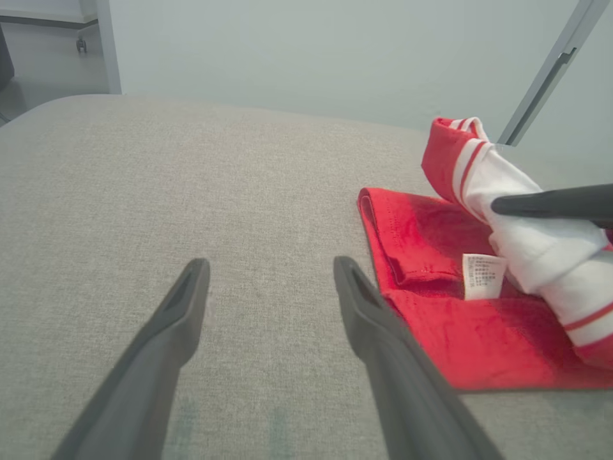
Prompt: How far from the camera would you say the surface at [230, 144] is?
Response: 341 mm

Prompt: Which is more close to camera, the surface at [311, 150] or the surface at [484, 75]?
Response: the surface at [311, 150]

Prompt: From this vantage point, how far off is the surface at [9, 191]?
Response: 231 mm

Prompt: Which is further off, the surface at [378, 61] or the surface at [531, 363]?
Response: the surface at [378, 61]

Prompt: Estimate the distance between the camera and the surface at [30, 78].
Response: 1380 mm

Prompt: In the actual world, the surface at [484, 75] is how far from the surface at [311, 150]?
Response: 539 mm

